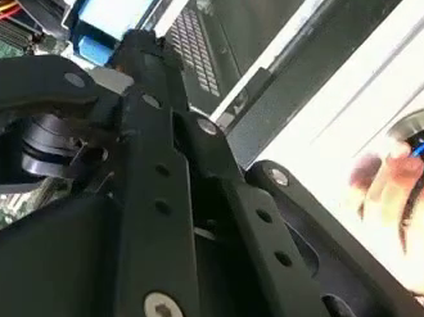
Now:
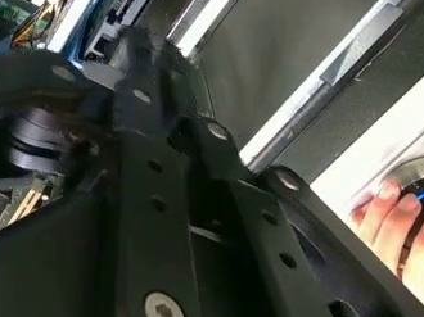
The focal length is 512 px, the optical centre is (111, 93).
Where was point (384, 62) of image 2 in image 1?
out of view
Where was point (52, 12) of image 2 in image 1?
out of view
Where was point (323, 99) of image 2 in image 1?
out of view
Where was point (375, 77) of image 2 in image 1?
out of view
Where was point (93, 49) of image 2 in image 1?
out of view
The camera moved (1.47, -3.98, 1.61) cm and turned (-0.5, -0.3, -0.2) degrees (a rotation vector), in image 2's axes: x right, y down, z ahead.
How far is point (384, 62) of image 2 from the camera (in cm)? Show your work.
Match in image 1: out of view, so can't triangulate
Depth ≈ 15.8 cm
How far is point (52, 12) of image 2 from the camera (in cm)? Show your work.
Match in image 1: out of view, so can't triangulate
Depth ≈ 26.7 cm
